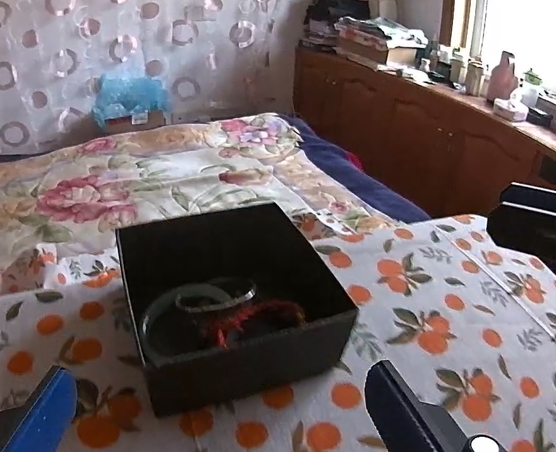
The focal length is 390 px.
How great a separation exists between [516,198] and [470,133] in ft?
4.45

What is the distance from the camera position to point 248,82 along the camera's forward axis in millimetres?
2048

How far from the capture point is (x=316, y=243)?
1.208 feet

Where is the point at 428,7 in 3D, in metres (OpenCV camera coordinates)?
(0.827, -1.156, 1.715)

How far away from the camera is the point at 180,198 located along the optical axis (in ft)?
3.21

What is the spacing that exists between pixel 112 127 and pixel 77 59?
16.61 inches

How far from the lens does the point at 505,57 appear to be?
4.271 ft

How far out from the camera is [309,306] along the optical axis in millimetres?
269

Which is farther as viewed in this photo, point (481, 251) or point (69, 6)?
point (69, 6)

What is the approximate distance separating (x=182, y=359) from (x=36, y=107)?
1.94 metres

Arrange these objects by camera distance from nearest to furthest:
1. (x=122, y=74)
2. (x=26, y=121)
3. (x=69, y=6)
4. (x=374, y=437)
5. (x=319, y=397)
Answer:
(x=374, y=437)
(x=319, y=397)
(x=69, y=6)
(x=26, y=121)
(x=122, y=74)

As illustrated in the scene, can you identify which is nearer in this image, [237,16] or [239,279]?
[239,279]

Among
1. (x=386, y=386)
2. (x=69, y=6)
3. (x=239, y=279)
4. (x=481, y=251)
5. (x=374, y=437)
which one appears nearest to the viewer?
(x=386, y=386)

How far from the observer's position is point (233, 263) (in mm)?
308

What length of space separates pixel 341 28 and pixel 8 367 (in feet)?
6.50

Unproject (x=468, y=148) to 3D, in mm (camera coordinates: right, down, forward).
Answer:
(733, -303, 1343)

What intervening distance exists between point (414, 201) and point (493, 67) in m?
0.76

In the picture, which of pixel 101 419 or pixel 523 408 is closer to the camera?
pixel 101 419

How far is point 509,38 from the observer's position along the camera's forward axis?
5.002 ft

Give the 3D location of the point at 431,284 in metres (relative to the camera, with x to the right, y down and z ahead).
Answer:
(0.144, 0.050, 0.338)

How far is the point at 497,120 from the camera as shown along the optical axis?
1.20 metres

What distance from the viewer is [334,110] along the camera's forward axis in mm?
2014

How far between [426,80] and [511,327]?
1.52m
